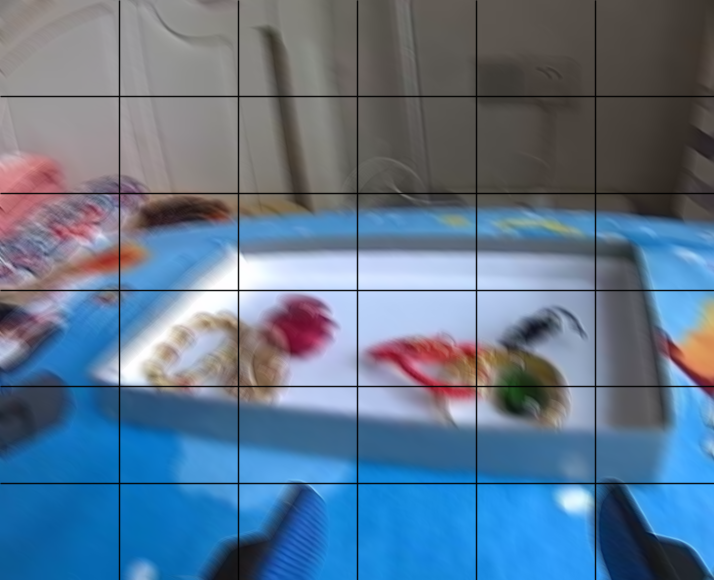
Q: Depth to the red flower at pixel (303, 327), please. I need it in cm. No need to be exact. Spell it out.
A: Twenty-nine centimetres
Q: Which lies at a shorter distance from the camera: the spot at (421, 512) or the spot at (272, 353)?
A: The spot at (421, 512)
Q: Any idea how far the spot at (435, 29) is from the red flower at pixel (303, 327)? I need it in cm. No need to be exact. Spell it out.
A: Seventy-six centimetres
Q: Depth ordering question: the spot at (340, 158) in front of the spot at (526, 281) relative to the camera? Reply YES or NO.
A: NO
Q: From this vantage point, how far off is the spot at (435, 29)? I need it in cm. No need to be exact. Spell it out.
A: Eighty-five centimetres
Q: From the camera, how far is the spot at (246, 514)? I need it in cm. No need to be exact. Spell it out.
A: Twenty-one centimetres
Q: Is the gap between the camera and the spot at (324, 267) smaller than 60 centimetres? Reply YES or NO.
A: YES
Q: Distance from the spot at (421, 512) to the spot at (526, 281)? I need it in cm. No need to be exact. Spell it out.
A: Nineteen centimetres
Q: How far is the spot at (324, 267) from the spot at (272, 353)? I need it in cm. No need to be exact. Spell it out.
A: Eleven centimetres
